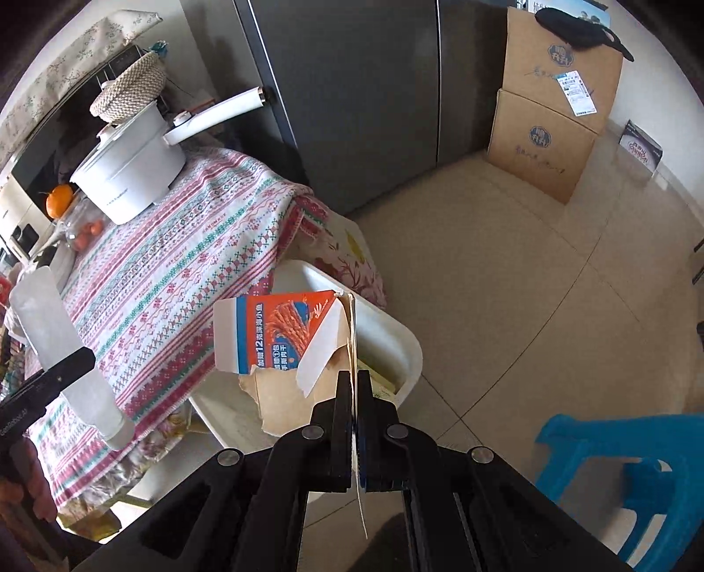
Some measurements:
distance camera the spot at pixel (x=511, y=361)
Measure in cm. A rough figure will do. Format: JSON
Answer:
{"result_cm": 48}
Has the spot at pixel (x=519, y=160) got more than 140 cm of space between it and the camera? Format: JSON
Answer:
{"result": false}
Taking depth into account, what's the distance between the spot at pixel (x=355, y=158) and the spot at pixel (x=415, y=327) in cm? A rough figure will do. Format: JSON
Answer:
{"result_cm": 39}
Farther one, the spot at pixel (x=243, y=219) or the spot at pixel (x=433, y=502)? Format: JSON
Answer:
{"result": "spot at pixel (x=243, y=219)"}
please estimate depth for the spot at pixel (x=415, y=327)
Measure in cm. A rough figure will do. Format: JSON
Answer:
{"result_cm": 54}
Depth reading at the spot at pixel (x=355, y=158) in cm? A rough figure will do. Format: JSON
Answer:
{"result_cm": 53}
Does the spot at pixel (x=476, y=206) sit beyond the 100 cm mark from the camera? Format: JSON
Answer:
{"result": false}
